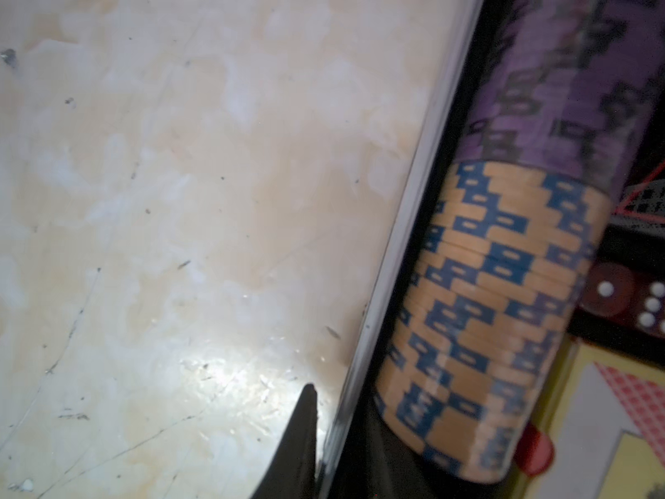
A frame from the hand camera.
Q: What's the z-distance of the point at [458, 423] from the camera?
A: Approx. 7.7 centimeters.
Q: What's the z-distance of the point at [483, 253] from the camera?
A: Approx. 8.0 centimeters.
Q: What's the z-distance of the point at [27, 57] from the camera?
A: Approx. 12.3 centimeters.
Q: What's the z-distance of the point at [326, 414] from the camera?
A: Approx. 11.8 centimeters.
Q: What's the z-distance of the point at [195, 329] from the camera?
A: Approx. 12.2 centimeters.
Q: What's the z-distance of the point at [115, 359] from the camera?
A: Approx. 12.6 centimeters.
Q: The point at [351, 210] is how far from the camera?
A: Approx. 11.2 centimeters.
